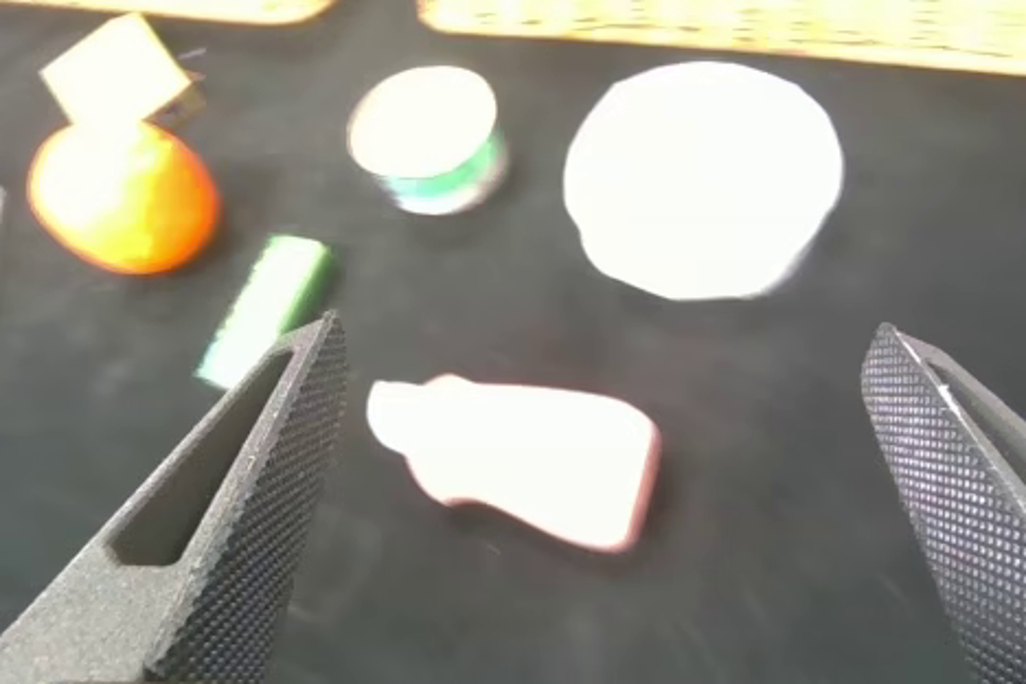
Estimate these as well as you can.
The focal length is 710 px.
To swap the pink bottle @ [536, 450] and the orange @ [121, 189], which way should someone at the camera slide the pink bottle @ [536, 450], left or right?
Left.
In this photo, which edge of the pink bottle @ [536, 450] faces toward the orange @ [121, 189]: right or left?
Left.
